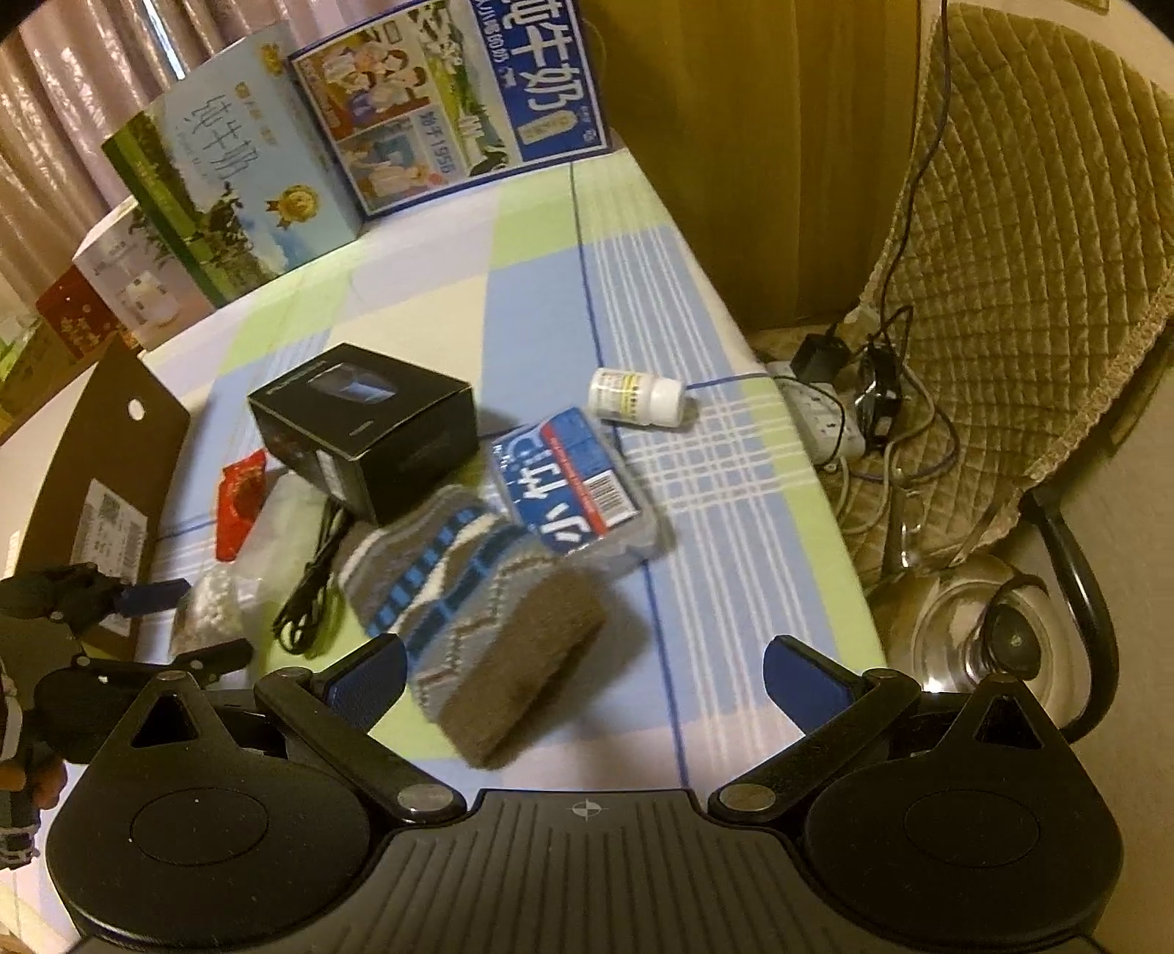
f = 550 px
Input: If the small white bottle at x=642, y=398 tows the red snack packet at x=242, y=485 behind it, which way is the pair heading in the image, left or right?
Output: right
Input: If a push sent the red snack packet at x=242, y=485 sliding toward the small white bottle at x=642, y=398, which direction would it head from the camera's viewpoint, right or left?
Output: right
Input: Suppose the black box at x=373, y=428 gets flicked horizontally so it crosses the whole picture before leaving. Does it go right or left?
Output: right
